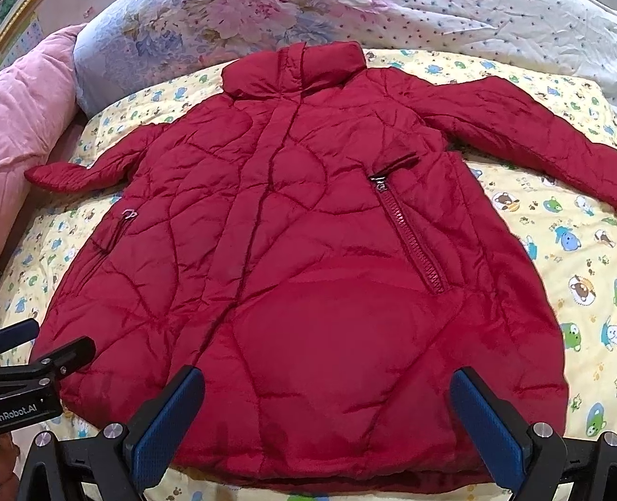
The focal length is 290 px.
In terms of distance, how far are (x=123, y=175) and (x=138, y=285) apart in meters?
0.27

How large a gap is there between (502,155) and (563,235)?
12.0cm

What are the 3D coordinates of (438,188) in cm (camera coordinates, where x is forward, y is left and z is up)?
(21.2, -10.2, 5.1)

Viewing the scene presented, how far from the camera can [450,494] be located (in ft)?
0.30

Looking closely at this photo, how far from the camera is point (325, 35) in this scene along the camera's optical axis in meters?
0.49

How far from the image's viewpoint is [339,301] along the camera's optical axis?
15.1cm

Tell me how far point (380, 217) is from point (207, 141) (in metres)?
0.23

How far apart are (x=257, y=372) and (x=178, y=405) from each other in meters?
0.06

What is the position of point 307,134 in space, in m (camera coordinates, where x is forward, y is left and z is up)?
(0.313, 0.002, 0.131)

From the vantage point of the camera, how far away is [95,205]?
39.4cm

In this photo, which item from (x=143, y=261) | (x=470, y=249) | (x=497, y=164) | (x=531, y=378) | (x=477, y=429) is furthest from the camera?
(x=497, y=164)

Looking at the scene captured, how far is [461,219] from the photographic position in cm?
19.1

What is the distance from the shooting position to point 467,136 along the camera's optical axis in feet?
0.93

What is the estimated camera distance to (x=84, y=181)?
388 millimetres

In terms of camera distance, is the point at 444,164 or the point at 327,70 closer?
the point at 444,164

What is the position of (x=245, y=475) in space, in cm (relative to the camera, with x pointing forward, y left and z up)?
(10.9, 3.2, -10.8)

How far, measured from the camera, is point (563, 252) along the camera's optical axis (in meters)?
0.19

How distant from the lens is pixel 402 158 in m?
0.24

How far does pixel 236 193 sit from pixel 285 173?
4.9 centimetres

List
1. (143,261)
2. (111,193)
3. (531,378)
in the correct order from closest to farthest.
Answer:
(531,378) < (143,261) < (111,193)

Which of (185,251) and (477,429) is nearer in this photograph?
(477,429)

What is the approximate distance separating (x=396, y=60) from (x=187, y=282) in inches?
21.90

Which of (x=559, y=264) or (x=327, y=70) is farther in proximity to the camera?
(x=327, y=70)
